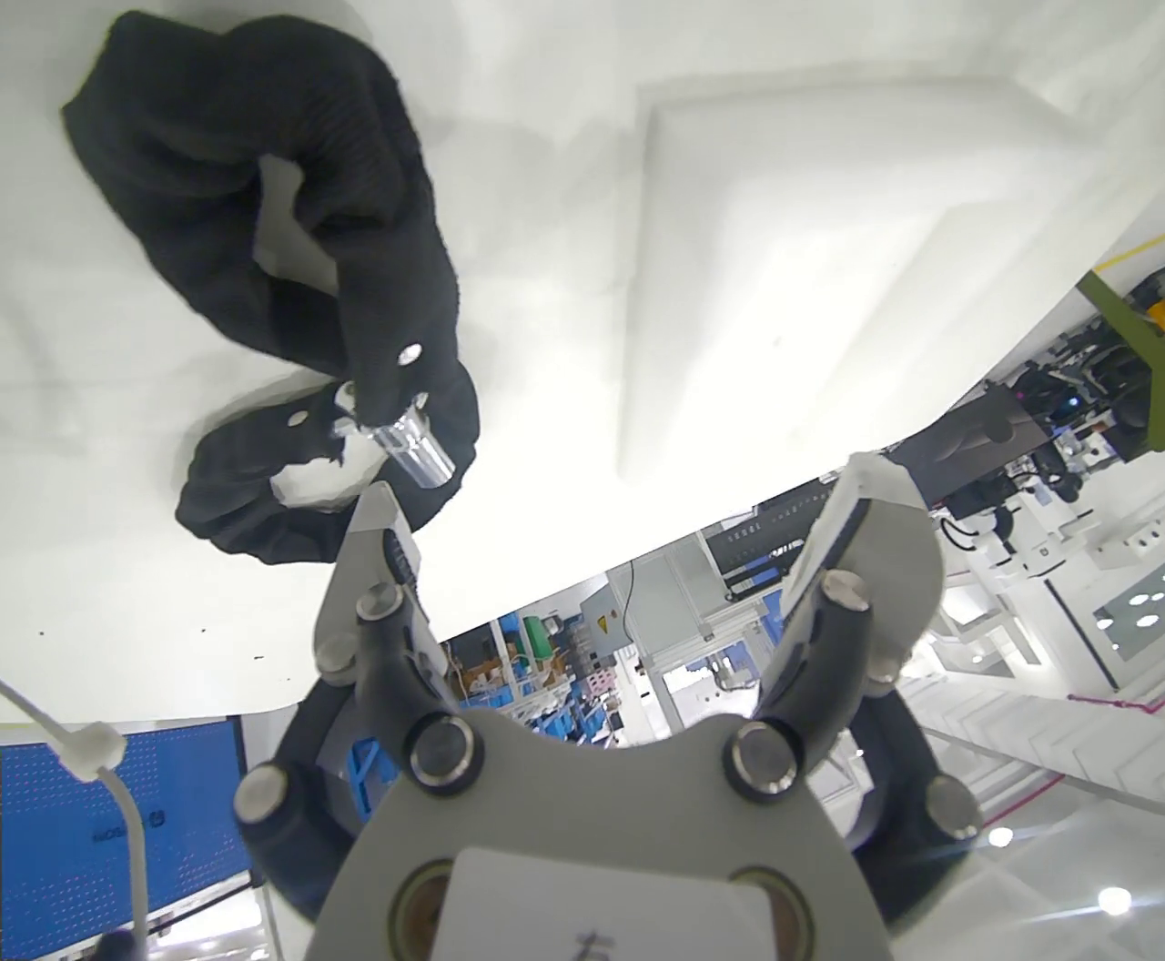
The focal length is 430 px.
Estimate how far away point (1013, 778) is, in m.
3.506
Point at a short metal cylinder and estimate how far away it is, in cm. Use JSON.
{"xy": [418, 449], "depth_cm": 14.9}
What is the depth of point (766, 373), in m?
0.247
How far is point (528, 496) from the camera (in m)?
0.308
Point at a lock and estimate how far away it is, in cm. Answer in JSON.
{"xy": [364, 273], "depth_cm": 9.2}
